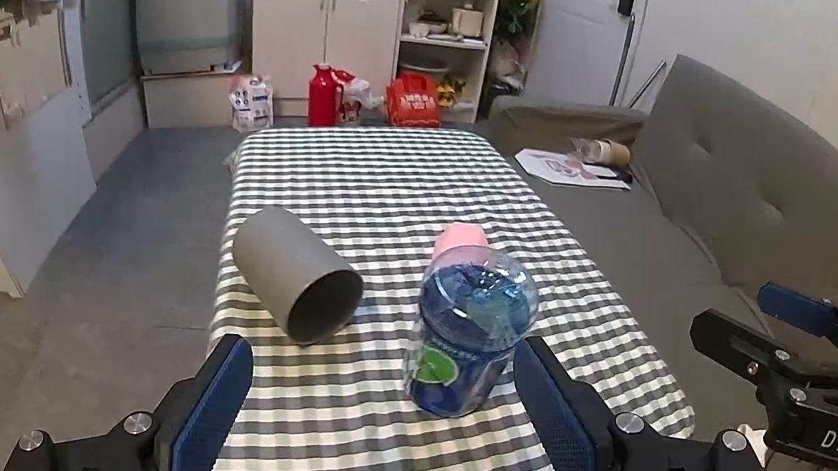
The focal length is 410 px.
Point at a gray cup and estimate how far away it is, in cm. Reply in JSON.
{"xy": [317, 307], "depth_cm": 33.0}
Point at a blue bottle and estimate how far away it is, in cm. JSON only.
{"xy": [475, 298], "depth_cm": 21.8}
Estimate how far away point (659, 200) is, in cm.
102.7
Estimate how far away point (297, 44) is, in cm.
177.6
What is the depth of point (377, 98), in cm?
184.9
